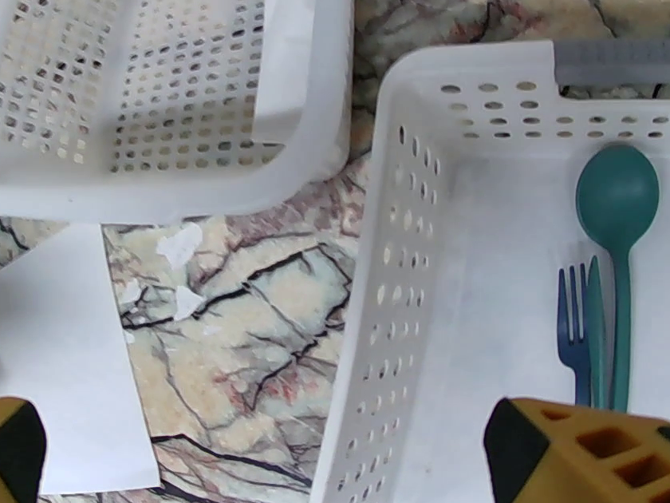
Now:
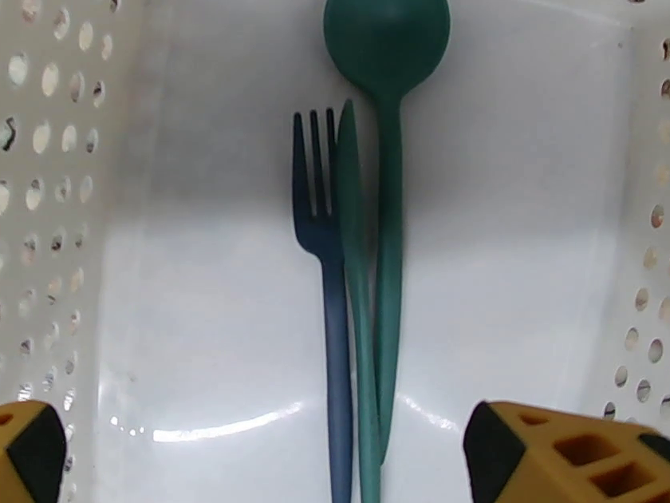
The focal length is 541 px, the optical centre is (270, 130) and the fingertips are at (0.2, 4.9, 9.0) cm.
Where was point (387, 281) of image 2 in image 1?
[619, 382]
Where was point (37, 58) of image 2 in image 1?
[395, 245]
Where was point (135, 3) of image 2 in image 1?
[444, 197]
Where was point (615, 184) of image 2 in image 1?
out of view
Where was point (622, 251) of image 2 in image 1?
out of view
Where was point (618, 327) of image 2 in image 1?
out of view
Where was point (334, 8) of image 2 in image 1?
[582, 190]
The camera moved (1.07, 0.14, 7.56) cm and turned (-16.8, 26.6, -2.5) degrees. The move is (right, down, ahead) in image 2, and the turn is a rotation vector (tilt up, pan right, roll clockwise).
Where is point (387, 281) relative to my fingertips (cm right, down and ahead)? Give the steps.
Same point in image 1: (619, 382)
Lens distortion: too large to triangulate
Depth ≈ 16.7 cm
Right of the camera ≈ 3.8 cm
Down from the camera ≈ 4.9 cm
Offset = (right, down, depth) − fingertips = (3.8, 4.9, 16.7) − (0.2, 4.9, 9.0) = (3.6, 0.0, 7.7) cm
Between the fingers? no
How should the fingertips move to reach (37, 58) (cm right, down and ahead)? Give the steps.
Same point in image 1: (395, 245)
Lens distortion: too large to triangulate
Depth ≈ 12.4 cm
Right of the camera ≈ -5.8 cm
Down from the camera ≈ -1.8 cm
Offset = (right, down, depth) − fingertips = (-5.8, -1.8, 12.4) − (0.2, 4.9, 9.0) = (-6.0, -6.7, 3.4) cm
Between the fingers? no
